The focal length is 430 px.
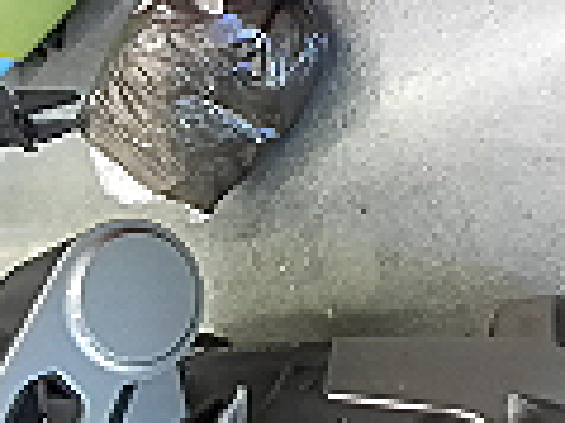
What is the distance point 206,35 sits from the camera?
0.515 meters

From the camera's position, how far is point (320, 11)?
0.641m

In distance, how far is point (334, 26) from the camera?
2.061 feet

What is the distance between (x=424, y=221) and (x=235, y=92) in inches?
11.64

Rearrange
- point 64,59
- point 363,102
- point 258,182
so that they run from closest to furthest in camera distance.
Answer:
point 363,102, point 258,182, point 64,59

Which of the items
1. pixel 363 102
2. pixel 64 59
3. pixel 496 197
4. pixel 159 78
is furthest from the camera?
pixel 64 59

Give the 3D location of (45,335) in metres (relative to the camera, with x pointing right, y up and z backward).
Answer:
(-0.168, -0.088, -0.320)

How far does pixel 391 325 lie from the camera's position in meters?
0.584

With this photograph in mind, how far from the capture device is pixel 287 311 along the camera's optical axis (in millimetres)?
714

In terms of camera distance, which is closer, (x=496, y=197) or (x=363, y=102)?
(x=496, y=197)

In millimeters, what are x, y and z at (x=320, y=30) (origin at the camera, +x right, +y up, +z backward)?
(50, 237, -559)

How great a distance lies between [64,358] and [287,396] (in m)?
0.175

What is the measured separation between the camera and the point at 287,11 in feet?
1.743

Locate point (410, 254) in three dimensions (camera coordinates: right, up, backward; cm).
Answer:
(17.2, -5.7, -56.2)

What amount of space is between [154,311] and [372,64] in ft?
1.429

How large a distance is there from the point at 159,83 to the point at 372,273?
1.242 feet

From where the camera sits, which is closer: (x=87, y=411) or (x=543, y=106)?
(x=87, y=411)

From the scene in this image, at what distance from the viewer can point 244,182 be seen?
30.34 inches

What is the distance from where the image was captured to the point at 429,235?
1.783 ft

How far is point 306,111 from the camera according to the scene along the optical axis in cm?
66.9

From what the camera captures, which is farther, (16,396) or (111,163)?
(111,163)

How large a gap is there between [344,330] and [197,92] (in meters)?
0.394

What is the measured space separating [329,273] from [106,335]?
37.7cm
